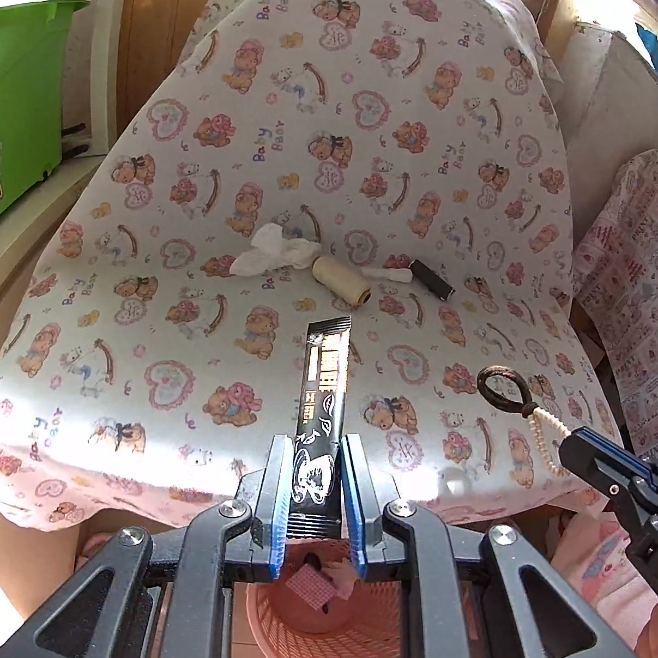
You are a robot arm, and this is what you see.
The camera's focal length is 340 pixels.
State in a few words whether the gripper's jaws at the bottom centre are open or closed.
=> Closed on an object
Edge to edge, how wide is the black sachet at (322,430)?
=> 2 centimetres.
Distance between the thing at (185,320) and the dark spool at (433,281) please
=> 23 centimetres.
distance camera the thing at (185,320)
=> 23 centimetres.
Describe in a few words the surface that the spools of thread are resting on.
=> A printed cloth cover
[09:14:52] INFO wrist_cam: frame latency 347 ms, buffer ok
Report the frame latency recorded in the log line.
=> 347 ms
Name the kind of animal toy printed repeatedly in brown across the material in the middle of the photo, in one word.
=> Bear
